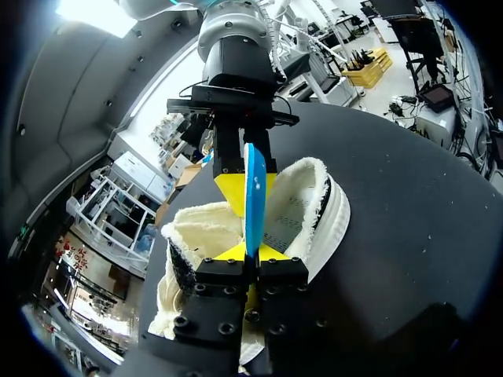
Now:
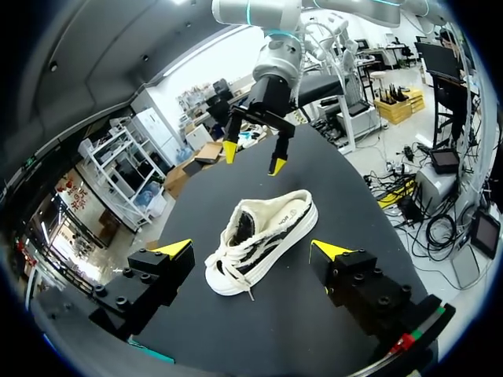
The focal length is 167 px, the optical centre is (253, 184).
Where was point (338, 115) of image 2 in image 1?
[312, 97]
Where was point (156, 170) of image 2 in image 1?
[148, 212]
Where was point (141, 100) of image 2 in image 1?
[116, 147]
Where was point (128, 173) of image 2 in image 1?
[123, 222]
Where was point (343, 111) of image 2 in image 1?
[316, 90]
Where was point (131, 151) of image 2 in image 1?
[119, 199]
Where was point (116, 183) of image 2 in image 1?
[112, 235]
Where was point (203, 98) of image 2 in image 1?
[175, 128]
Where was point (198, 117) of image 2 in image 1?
[175, 148]
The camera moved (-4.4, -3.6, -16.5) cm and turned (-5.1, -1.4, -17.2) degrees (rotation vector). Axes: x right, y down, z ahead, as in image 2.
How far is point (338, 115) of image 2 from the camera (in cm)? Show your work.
Match in image 1: (312, 97)
Lens distortion: too large to triangulate
Depth ≈ 151.2 cm
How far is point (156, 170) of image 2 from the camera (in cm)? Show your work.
Match in image 1: (148, 212)
Lens distortion: too large to triangulate
Depth ≈ 329.3 cm
